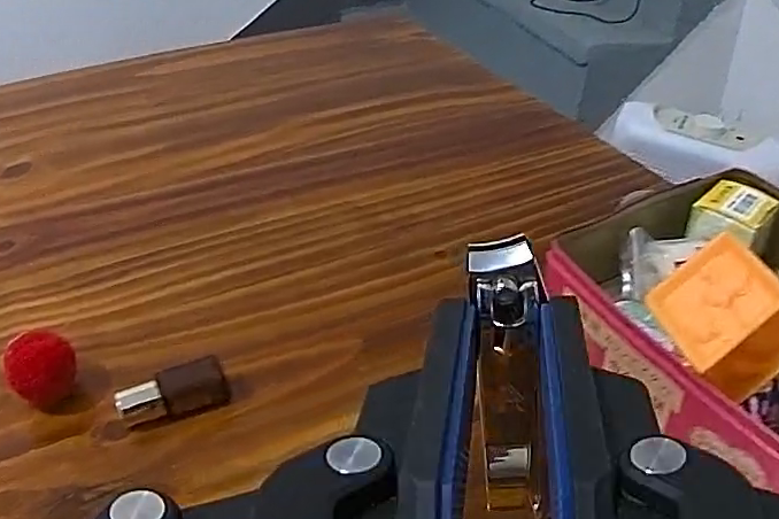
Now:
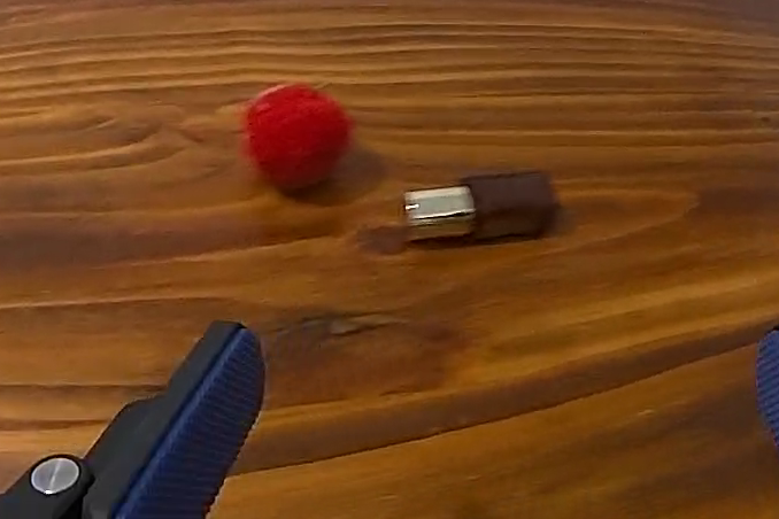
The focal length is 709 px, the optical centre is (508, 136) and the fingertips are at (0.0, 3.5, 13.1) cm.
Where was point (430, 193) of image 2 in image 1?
[131, 390]
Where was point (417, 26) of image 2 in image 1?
[141, 257]
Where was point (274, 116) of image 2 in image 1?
[18, 358]
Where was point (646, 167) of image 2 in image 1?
[325, 325]
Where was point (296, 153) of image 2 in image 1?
[36, 381]
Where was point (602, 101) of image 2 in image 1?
[290, 279]
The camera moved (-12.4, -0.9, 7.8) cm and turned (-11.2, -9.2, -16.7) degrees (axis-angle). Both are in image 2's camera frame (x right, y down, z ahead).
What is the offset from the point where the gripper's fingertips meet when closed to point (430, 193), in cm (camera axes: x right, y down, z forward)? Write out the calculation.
Match in image 1: (131, 390)
Lens distortion: too large to triangulate
Depth by eye ≈ 26.3 cm
Right of the camera = (x − centre x) × depth ÷ focal length = (430 − 508) × 26.3 ÷ 709 = -2.9 cm
Down from the camera = (y − centre y) × depth ÷ focal length = (193 − 136) × 26.3 ÷ 709 = 2.1 cm
From the fingertips = (right, down, depth) − fingertips = (-2.9, 2.1, 26.3) − (0.0, 3.5, 13.1) = (-2.9, -1.4, 13.2) cm
Between the fingers? no
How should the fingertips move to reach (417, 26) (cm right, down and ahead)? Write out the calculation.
Match in image 1: (141, 257)
Lens distortion: too large to triangulate
Depth by eye ≈ 37.6 cm
Right of the camera = (x − centre x) × depth ÷ focal length = (417 − 508) × 37.6 ÷ 709 = -4.8 cm
Down from the camera = (y − centre y) × depth ÷ focal length = (26 − 136) × 37.6 ÷ 709 = -5.8 cm
From the fingertips = (right, down, depth) − fingertips = (-4.8, -5.8, 37.6) − (0.0, 3.5, 13.1) = (-4.8, -9.3, 24.5) cm
Between the fingers? no
